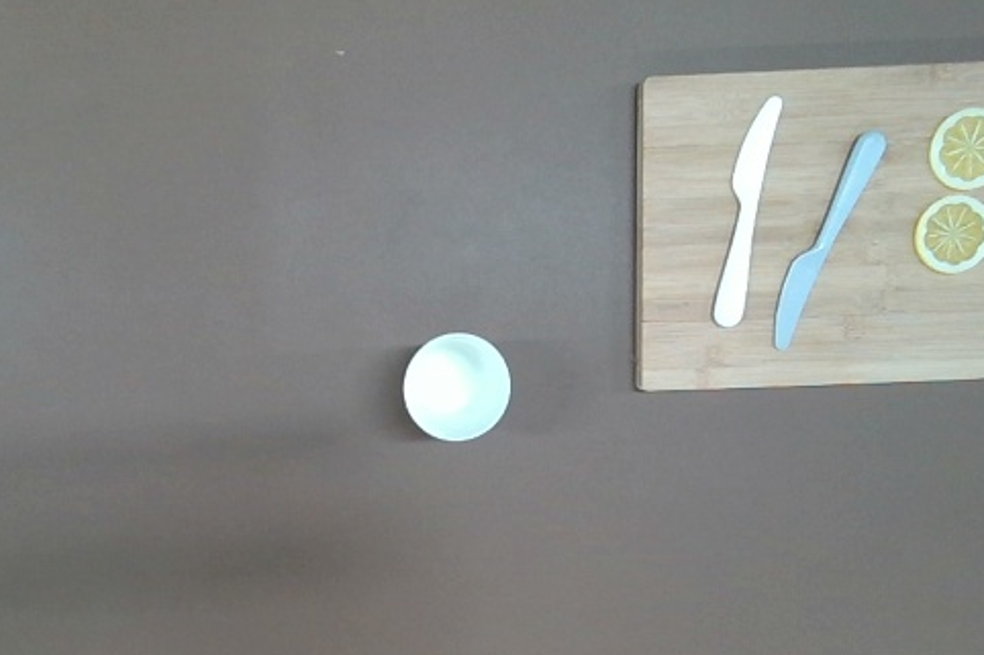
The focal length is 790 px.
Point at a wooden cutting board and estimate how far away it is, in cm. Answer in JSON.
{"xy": [887, 317], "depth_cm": 61.8}
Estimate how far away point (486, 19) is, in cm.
59.9
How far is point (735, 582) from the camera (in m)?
0.67
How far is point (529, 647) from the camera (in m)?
0.68
